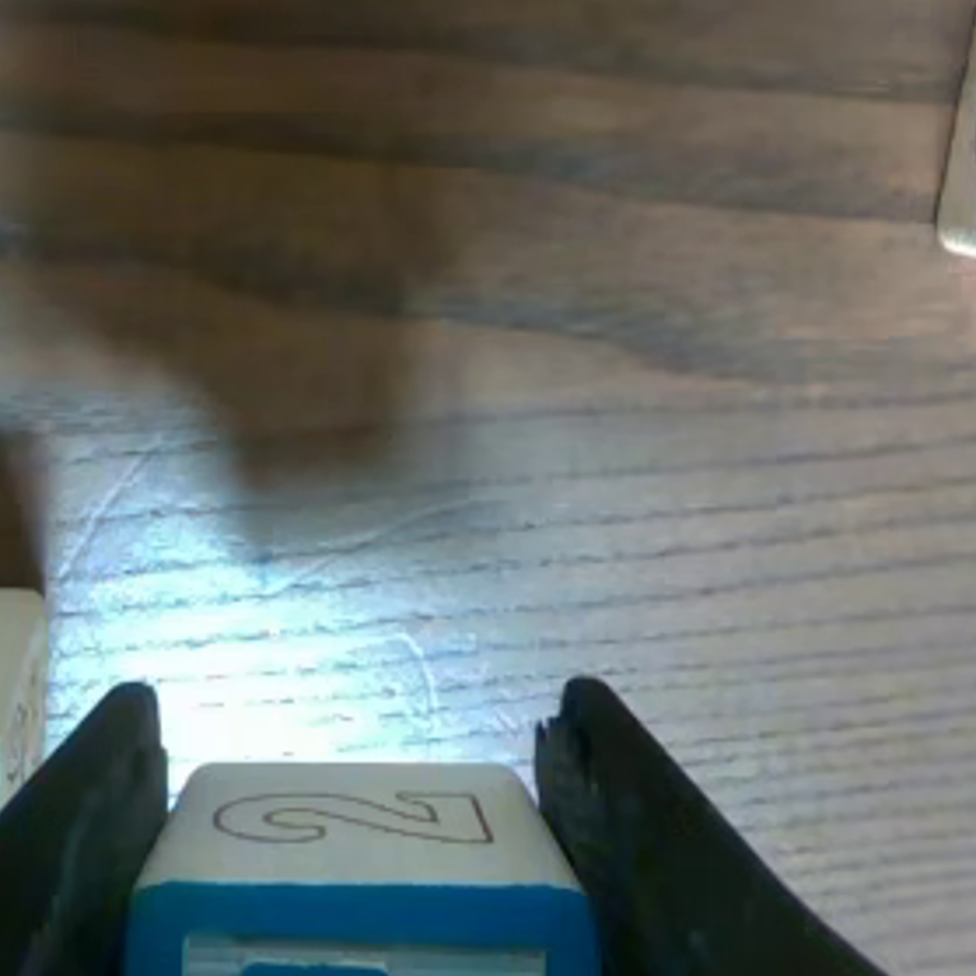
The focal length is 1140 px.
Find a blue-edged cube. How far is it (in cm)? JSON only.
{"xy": [348, 858], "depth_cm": 7.5}
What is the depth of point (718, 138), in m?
0.131
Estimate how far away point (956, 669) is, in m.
0.150
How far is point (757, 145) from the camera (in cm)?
13.1
